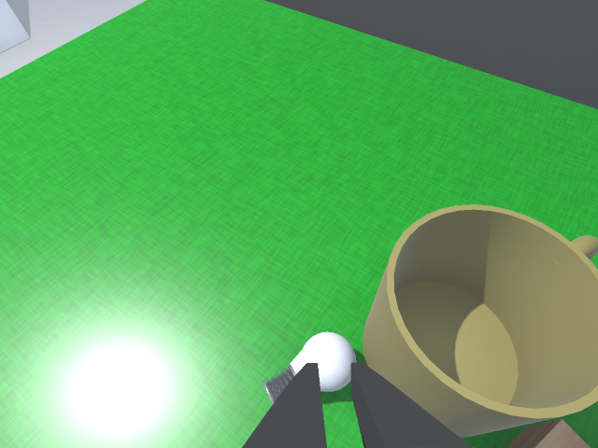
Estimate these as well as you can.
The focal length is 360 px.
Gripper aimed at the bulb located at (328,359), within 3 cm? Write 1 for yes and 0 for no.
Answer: 1
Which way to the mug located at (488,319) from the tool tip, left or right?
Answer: From what I can see, right.
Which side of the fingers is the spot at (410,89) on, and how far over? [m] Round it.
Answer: 0.09 m to the right to line up with the spot at (410,89).
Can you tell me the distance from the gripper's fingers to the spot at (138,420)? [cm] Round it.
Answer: That's about 13 cm.
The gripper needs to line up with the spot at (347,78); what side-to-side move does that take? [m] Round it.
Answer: Roughly 0.03 m to the right for the spot at (347,78).
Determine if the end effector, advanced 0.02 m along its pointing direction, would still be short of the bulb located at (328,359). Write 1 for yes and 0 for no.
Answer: 1
